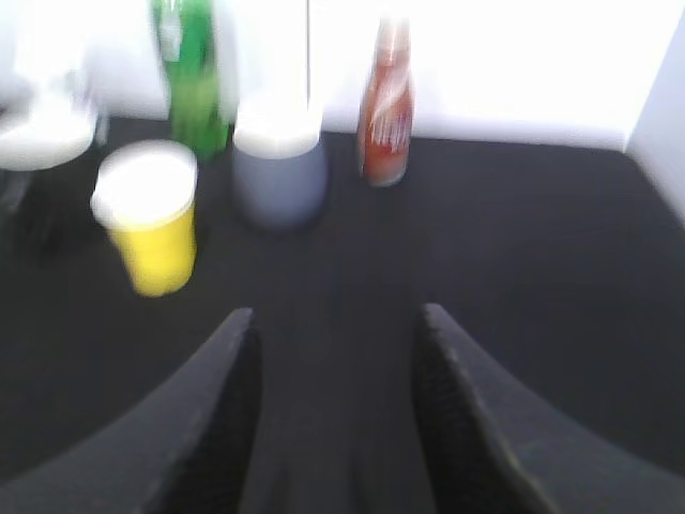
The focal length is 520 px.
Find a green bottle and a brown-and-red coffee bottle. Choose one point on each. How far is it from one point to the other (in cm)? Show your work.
Green bottle: at (182, 20), depth ~ 47.5 cm
Brown-and-red coffee bottle: at (386, 112), depth ~ 50.6 cm
Difference in the image plane ~ 20.0 cm
Depth difference = 50.6 - 47.5 = 3.1 cm
Distance = sqrt(difference in the image plane**2 + depth difference**2) = sqrt(20.0**2 + 3.1**2) = 20.2 cm
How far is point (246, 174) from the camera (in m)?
0.429
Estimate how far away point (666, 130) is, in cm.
54.1
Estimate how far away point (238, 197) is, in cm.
44.8
